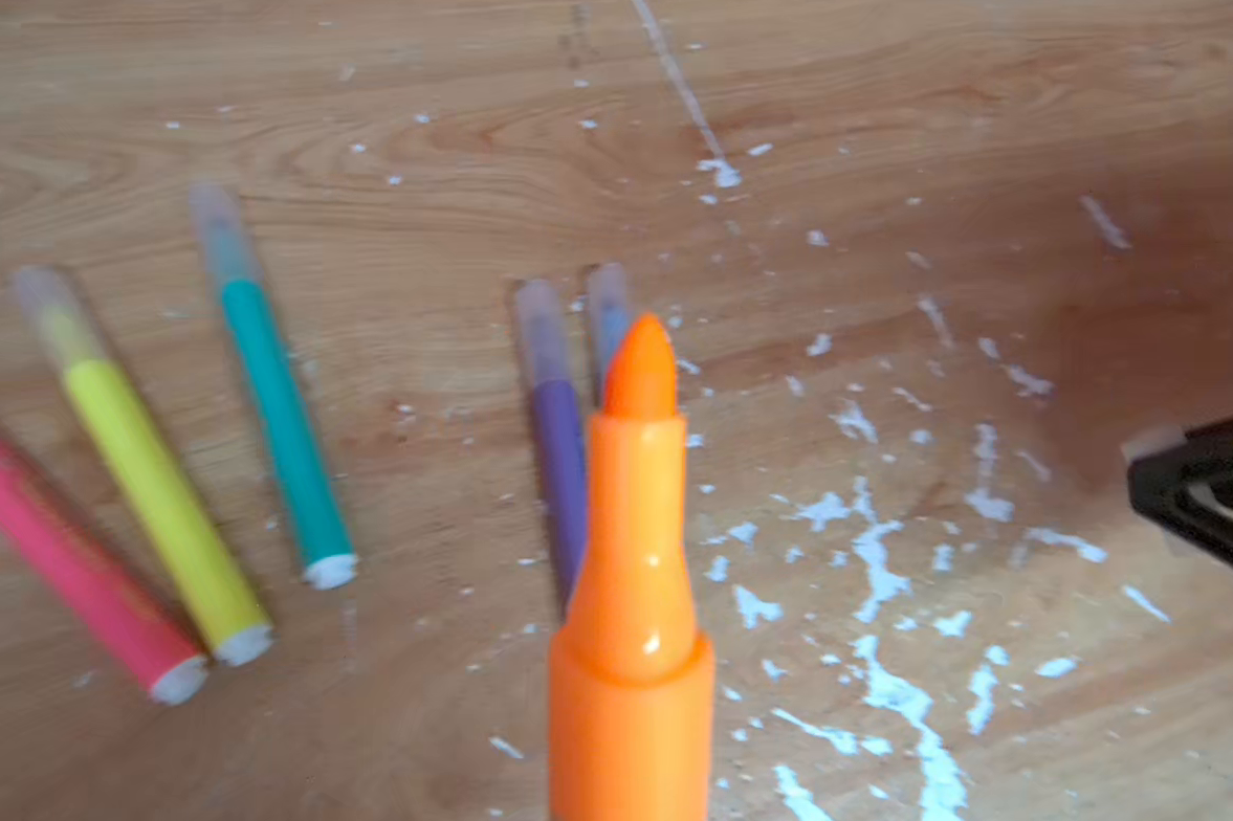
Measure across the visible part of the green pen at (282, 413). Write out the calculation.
True span ≈ 13.8 cm
Endpoints: (211, 184), (337, 586)
Apparent span = √((337 − 211)² + (586 − 184)²) = 421 px
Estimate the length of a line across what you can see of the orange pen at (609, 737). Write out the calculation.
True span ≈ 1.4 cm
Endpoints: (549, 737), (709, 738)
Apparent span = √((709 − 549)² + (738 − 737)²) = 160 px
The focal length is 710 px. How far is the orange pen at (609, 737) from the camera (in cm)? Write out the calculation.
Distance = focal length × true span ÷ apparent span = 710 × 1.4 ÷ 160 = 6.2 cm
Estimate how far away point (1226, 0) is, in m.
0.365
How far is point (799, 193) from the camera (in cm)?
29.0
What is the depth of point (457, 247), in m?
0.259
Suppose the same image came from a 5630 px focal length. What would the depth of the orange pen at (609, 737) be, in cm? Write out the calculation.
Distance = focal length × true span ÷ apparent span = 5630 × 1.4 ÷ 160 = 49.3 cm
